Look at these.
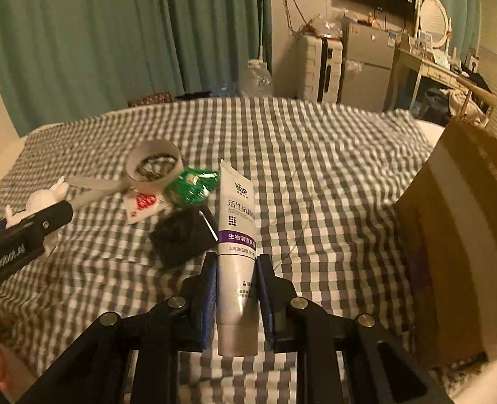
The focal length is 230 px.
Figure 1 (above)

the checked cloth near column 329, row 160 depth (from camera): 12.9 inches
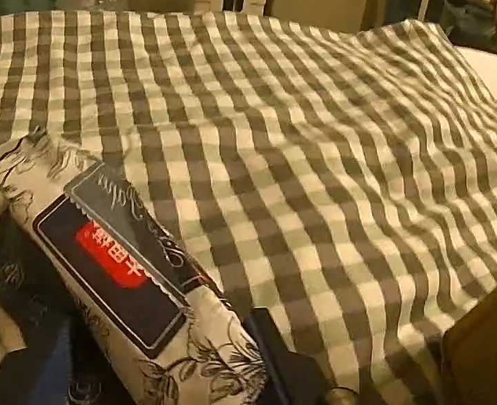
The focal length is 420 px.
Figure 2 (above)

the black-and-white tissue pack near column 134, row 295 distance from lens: 3.6 inches
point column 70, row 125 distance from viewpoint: 8.0 inches
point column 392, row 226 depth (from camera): 7.3 inches
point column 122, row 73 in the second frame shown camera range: 9.6 inches
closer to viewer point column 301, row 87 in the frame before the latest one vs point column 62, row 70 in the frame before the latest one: point column 62, row 70 in the frame before the latest one
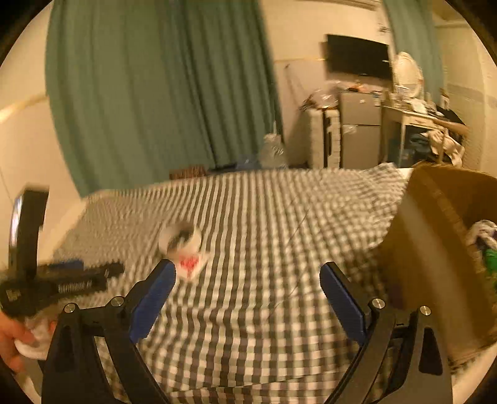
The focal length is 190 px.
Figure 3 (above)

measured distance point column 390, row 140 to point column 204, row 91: 81.3 inches
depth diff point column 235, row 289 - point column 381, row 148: -54.1 inches
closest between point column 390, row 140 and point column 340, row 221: point column 340, row 221
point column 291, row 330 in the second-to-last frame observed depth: 5.5 inches
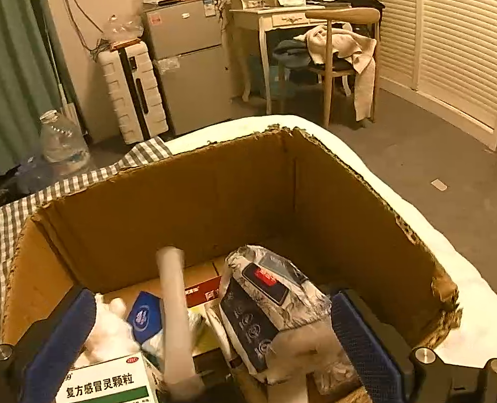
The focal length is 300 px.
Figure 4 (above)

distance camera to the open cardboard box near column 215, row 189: 11.8 inches
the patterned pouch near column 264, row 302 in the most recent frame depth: 8.6 inches
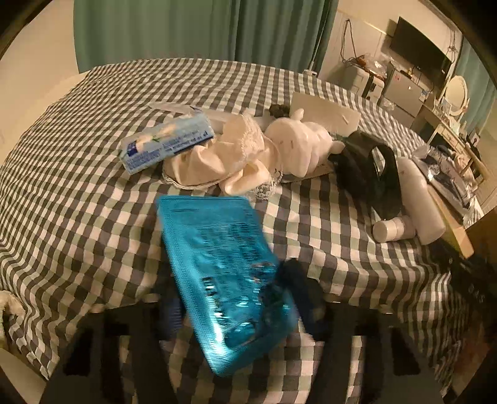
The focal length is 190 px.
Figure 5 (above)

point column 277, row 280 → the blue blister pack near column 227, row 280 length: 1.1 inches
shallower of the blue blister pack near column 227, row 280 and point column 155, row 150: the blue blister pack near column 227, row 280
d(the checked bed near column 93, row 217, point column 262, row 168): 5.6 inches
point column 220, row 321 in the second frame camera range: 3.6 inches
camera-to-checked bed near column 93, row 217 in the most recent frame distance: 4.9 inches
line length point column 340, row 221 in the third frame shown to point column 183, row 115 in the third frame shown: 72.5 inches
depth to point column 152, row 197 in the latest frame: 5.4 inches
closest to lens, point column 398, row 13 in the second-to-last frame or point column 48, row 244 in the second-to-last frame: point column 48, row 244 in the second-to-last frame
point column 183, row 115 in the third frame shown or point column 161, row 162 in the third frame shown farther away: point column 183, row 115 in the third frame shown
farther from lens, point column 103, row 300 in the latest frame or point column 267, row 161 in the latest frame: point column 267, row 161 in the latest frame
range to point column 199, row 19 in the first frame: 56.3 inches
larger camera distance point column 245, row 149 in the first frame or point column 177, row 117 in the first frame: point column 177, row 117 in the first frame
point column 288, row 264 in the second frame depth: 6.3 inches
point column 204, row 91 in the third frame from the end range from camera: 69.5 inches
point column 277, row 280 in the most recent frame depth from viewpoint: 3.9 inches
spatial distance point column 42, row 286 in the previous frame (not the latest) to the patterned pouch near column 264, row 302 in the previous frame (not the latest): 7.2 inches
